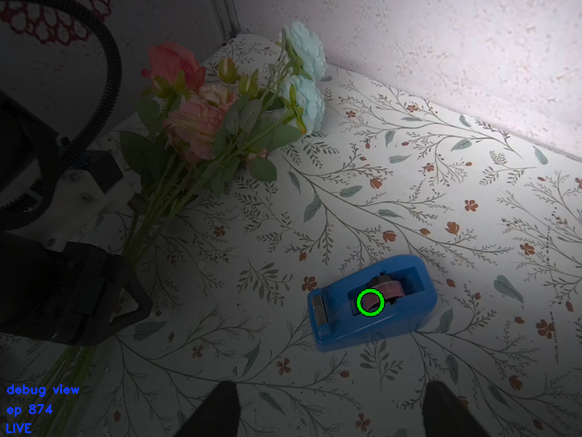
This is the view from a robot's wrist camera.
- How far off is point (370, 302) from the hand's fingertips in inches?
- 6.8 in
